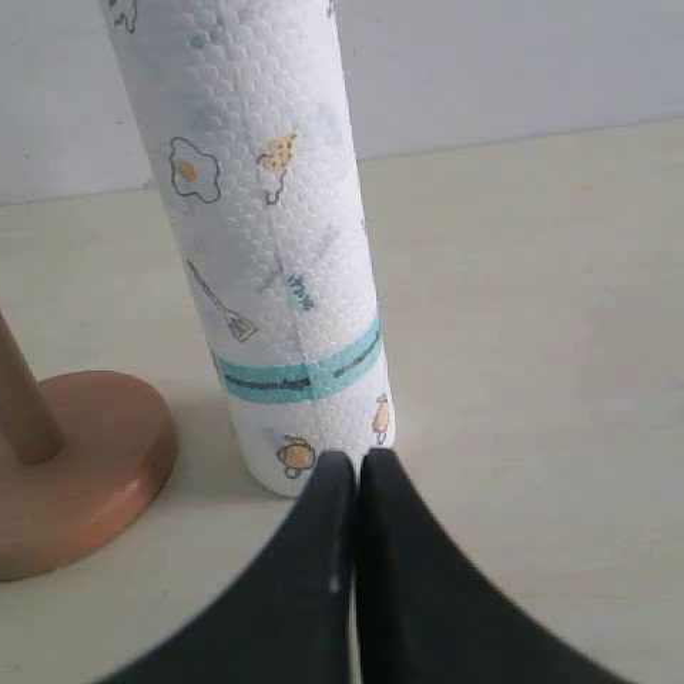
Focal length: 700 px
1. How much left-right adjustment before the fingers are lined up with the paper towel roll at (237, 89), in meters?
Left: 0.040 meters.
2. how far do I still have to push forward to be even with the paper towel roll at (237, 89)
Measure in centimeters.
About 14.7 centimeters.
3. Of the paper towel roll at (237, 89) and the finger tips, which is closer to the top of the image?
The paper towel roll at (237, 89).
